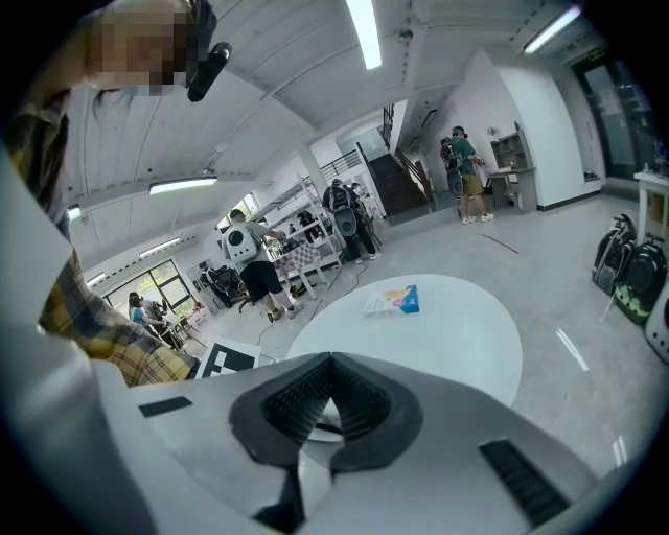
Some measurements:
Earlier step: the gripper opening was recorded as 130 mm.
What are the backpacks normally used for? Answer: They are used for carrying belongings on a person's back.
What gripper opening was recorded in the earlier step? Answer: The recorded gripper opening was 130 mm.
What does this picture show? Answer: It shows a wide-angle view from a gripper in a large white indoor space, with a round table in front and people in the background.
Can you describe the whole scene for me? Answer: A gripper is in the foreground, facing a round white table with a small colourful packet on it. Behind it is a bright, open room with a pale floor, strip lights on a white ceiling and a dark staircase. Several people are standing around the room, some wearing backpacks, and more bags rest on the floor at the right.
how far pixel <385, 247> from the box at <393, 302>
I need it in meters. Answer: 2.84
